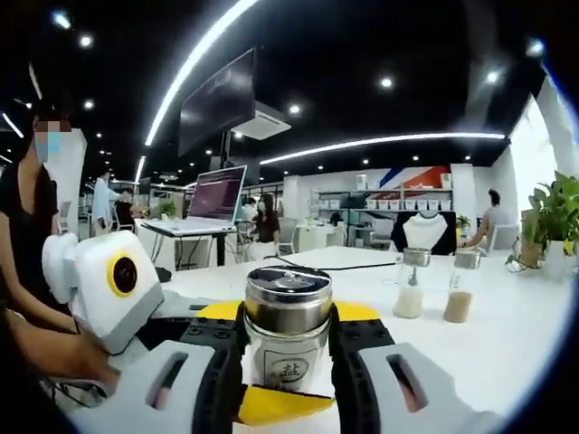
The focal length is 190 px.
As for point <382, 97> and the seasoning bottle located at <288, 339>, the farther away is point <382, 97>.
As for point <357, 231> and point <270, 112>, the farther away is point <357, 231>.
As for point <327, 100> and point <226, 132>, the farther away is point <327, 100>.
